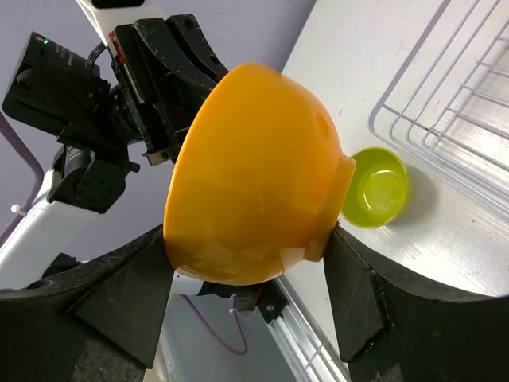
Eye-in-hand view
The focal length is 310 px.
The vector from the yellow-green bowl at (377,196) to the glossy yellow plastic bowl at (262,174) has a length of 392 millimetres.
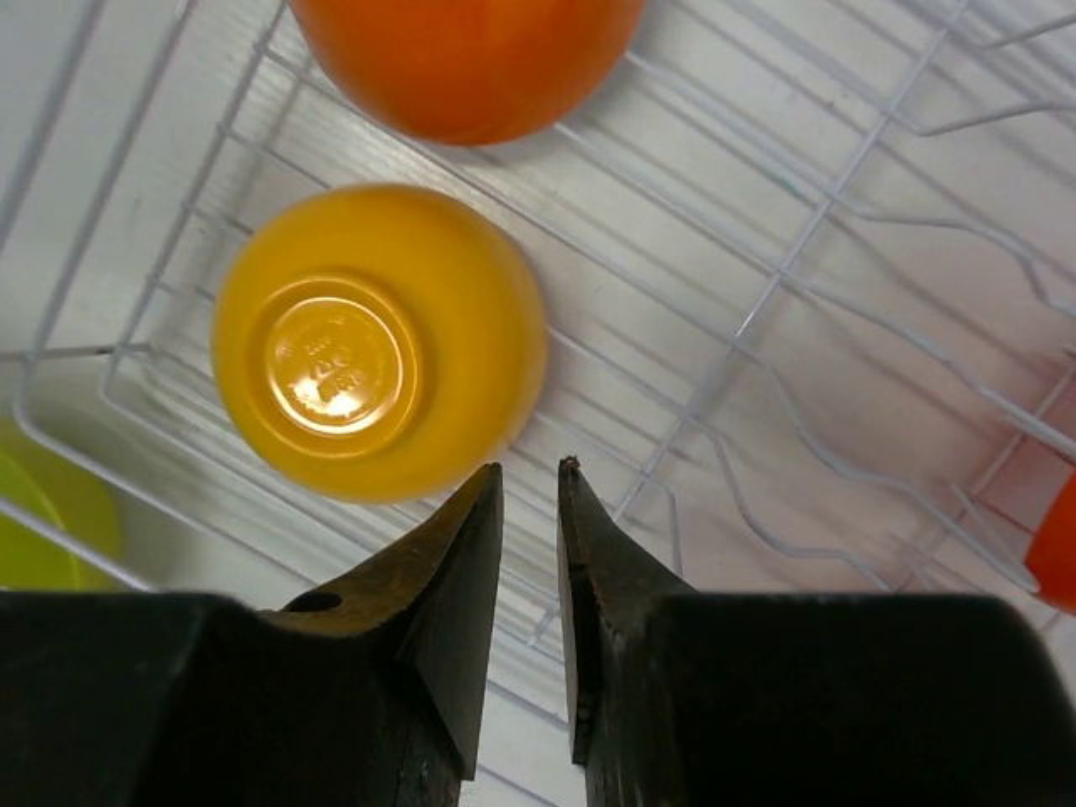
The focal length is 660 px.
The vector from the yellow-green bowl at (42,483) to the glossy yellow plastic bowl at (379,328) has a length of 148 millimetres.
